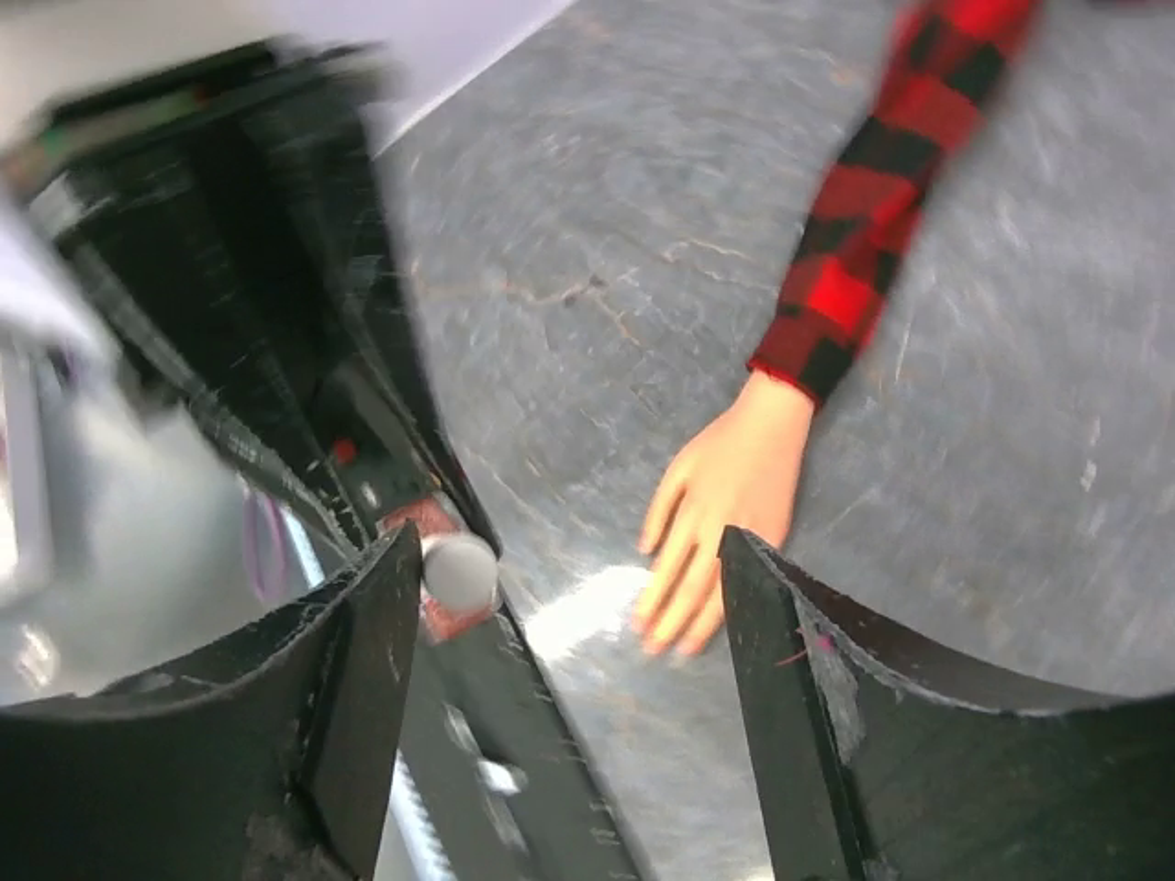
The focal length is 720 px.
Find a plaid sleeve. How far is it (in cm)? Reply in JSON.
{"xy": [957, 46], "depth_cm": 47.7}
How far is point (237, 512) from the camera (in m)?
0.613
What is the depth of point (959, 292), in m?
0.481
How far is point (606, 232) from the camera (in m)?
0.587
